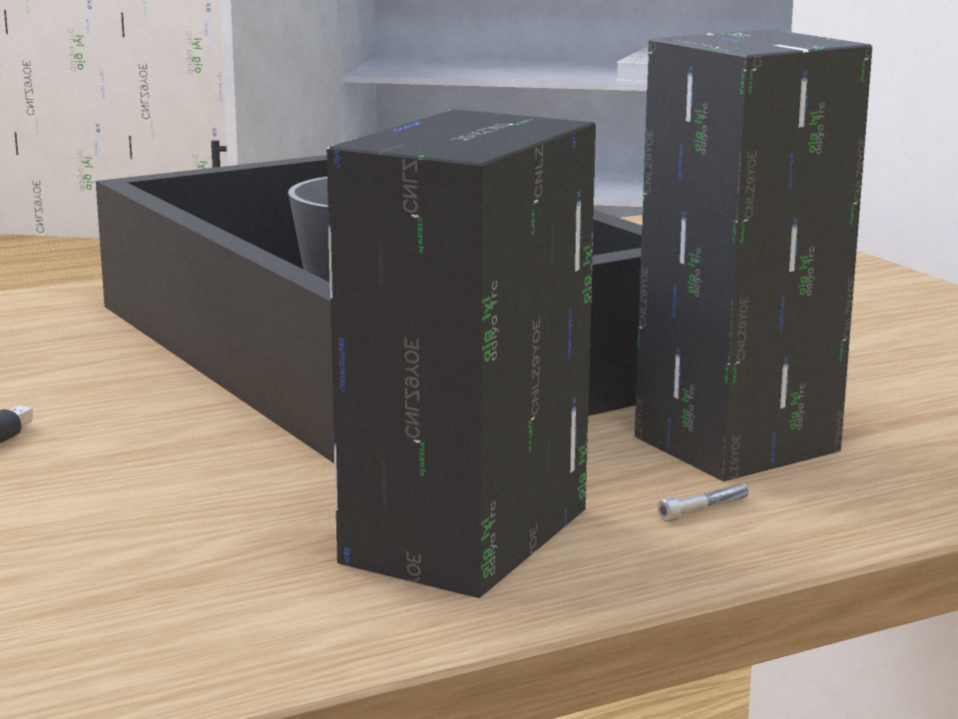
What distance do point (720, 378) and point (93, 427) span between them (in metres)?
0.293

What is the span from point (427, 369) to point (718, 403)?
0.555ft

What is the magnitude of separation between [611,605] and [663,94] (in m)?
0.229

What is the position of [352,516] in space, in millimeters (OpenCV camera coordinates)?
(-47, 59, 612)

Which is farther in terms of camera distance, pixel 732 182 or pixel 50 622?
pixel 732 182

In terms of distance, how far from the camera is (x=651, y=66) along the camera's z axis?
0.697 m

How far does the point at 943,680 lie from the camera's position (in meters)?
1.161

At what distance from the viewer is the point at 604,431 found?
0.760 metres

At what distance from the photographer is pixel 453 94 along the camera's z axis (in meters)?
2.648

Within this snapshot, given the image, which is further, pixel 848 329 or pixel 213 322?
pixel 213 322

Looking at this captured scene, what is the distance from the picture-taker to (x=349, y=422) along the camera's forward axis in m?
0.601

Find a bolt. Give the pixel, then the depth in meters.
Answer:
(700, 501), 0.667 meters

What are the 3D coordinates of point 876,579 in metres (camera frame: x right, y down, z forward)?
(0.153, 0.085, 0.625)

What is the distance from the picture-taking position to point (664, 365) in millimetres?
724

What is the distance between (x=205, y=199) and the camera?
37.59 inches

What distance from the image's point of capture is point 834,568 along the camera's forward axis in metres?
0.621

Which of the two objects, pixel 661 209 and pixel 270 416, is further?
pixel 270 416

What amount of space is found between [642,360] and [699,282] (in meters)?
0.059
